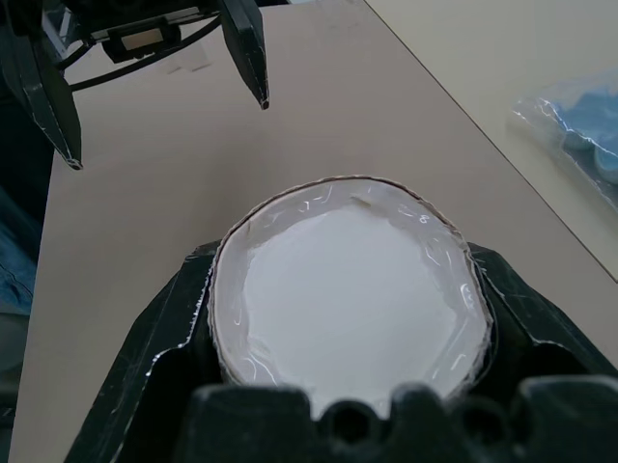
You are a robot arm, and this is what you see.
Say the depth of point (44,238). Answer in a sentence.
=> The distance from the camera to point (44,238) is 301 millimeters.
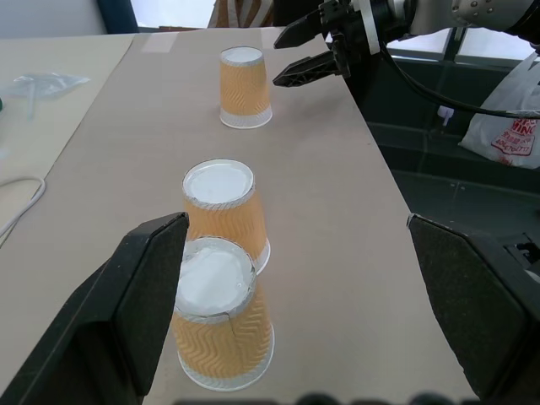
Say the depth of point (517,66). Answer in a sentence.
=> The distance from the camera to point (517,66) is 1129 millimeters.
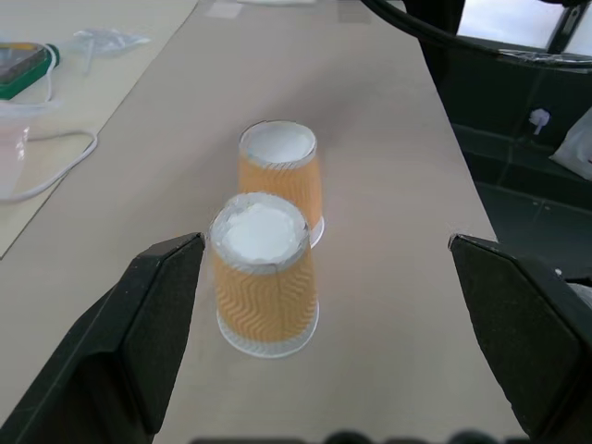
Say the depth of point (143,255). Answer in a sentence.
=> The distance from the camera to point (143,255) is 80 millimeters.
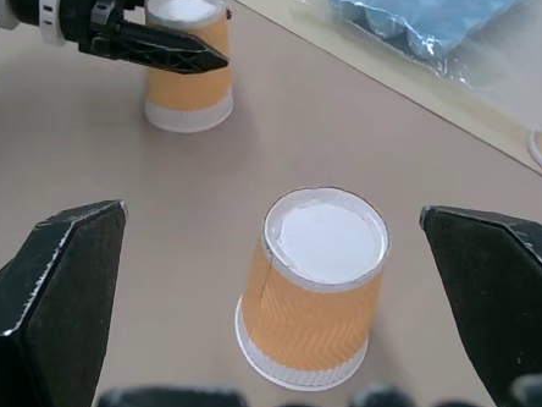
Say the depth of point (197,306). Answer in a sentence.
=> The distance from the camera to point (197,306) is 265 millimeters.
